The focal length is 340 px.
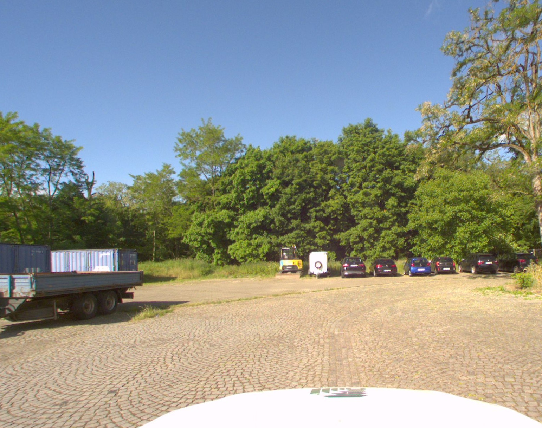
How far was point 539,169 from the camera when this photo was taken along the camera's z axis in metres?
11.5

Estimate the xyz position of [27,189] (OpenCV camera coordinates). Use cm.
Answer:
(-2222, -187, 3737)

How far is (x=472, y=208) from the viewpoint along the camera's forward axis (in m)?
30.3

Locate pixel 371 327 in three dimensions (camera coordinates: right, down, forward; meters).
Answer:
(2.19, 2.42, 6.92)

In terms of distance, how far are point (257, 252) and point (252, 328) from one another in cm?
2987

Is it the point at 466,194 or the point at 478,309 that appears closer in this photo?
the point at 478,309

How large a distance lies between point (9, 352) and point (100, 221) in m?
37.4

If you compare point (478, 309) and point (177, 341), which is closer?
point (177, 341)

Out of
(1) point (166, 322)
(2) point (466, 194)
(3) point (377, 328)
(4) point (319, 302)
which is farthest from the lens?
(2) point (466, 194)

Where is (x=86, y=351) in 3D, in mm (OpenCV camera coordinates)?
(-3301, 2520, 6717)

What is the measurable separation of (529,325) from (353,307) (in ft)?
16.8

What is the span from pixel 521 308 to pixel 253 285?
1696 cm

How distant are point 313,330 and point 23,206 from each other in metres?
38.8

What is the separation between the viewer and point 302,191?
39.8m

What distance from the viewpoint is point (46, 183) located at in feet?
132

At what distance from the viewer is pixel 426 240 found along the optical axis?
3609cm

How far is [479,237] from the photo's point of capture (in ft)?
101

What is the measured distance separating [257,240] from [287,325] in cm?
3139

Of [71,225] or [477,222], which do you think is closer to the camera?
[477,222]

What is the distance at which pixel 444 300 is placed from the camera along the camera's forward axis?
10.2m

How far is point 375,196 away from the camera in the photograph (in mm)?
38083

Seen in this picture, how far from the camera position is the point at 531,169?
36.9 ft

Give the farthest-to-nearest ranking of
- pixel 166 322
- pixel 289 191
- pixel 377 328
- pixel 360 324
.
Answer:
pixel 289 191
pixel 166 322
pixel 360 324
pixel 377 328
